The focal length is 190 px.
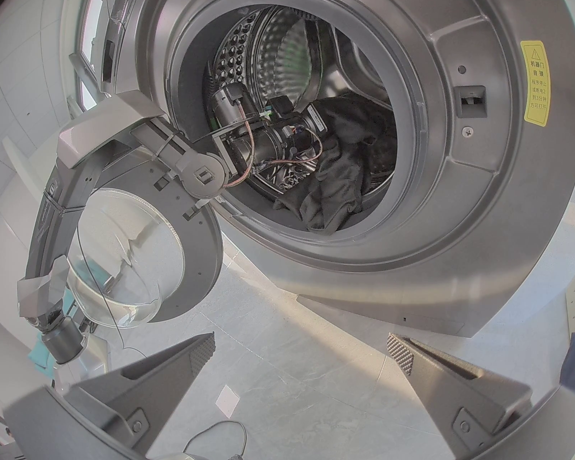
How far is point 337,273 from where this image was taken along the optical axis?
32.0cm

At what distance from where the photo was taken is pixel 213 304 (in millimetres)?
772

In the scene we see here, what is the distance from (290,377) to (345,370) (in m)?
0.15

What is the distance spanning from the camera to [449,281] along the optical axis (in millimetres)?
182

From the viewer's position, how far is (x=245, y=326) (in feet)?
2.00

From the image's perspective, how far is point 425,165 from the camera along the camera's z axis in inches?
4.66

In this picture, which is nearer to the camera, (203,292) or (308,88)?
(308,88)

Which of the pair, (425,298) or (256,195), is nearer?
(425,298)

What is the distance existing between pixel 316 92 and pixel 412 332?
0.60 metres

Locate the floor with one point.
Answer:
[216,432]

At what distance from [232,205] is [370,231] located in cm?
25.3

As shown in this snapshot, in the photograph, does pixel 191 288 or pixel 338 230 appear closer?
pixel 338 230

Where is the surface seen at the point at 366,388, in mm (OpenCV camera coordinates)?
(176, 359, 314)

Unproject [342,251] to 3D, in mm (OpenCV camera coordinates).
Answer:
(81, 32, 266)

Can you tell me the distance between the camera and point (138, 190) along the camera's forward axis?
10.96 inches

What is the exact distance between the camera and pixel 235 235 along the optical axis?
43.1cm

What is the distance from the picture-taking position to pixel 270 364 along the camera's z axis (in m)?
0.47

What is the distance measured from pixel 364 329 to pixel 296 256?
11.03 inches
